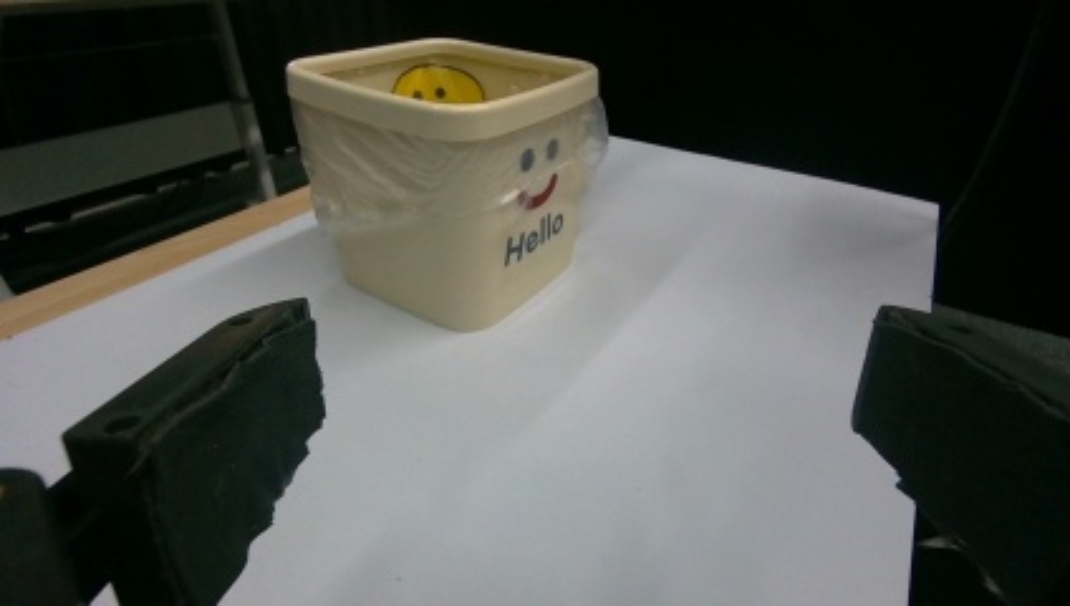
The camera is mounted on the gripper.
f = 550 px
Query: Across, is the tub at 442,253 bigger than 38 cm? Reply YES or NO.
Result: NO.
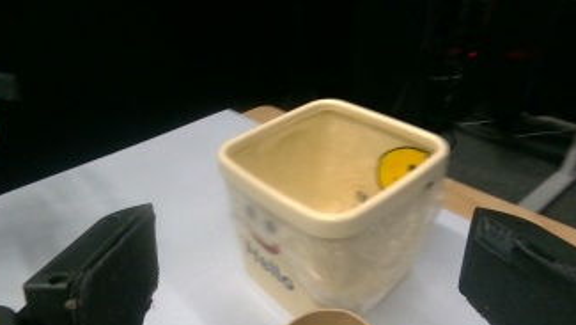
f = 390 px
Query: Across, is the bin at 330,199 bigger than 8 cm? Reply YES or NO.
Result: YES.
